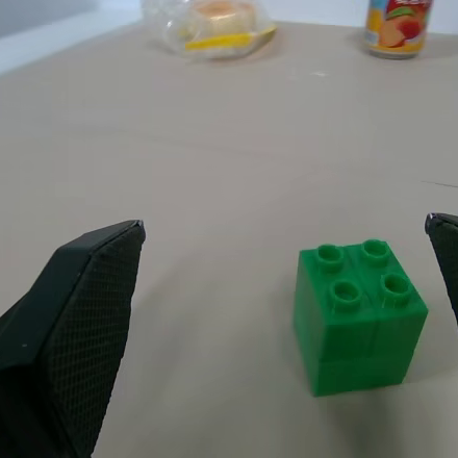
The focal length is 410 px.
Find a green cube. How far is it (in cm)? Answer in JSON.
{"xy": [361, 315], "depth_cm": 12.0}
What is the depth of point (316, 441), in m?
0.123
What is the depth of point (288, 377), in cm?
14.1
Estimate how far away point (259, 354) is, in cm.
14.7
